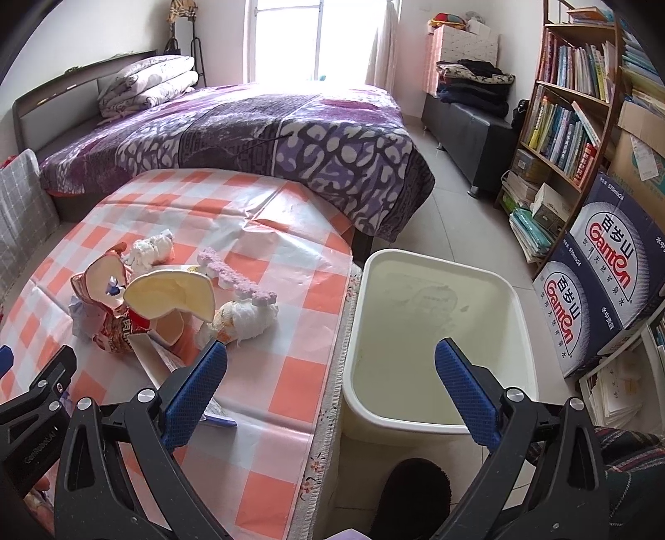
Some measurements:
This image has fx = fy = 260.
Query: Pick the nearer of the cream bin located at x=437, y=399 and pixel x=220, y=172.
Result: I'd say the cream bin located at x=437, y=399.
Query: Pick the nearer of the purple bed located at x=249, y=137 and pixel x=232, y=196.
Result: I'd say pixel x=232, y=196.
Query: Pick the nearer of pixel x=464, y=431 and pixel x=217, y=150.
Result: I'd say pixel x=464, y=431.
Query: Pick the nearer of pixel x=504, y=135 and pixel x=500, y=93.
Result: I'd say pixel x=504, y=135.
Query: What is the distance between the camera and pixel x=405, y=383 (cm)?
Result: Depth: 42.0 cm.
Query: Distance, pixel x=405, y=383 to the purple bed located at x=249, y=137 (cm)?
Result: It comes to 57.7 cm.
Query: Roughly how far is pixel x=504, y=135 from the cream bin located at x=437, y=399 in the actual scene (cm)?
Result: I get 104.8 cm.
